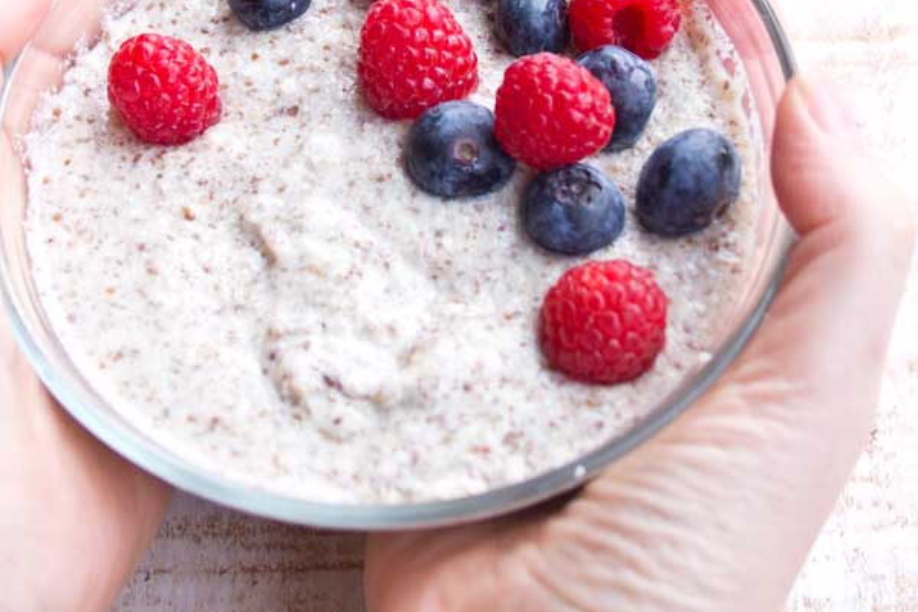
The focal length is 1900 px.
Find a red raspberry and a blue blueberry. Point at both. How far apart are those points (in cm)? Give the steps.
Red raspberry: at (413, 55), depth ≈ 31.1 cm
Blue blueberry: at (456, 152), depth ≈ 30.5 cm
Gap across the image ≈ 1.7 cm
Depth gap = 31.1 - 30.5 = 0.6 cm
Total distance = √(gap across the image² + depth gap²) = √(1.7² + 0.6²) = 1.8 cm
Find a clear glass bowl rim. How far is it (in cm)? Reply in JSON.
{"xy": [415, 510], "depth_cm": 27.9}
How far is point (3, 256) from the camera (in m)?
0.31
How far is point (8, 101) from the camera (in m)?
0.33
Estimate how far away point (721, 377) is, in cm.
29.1
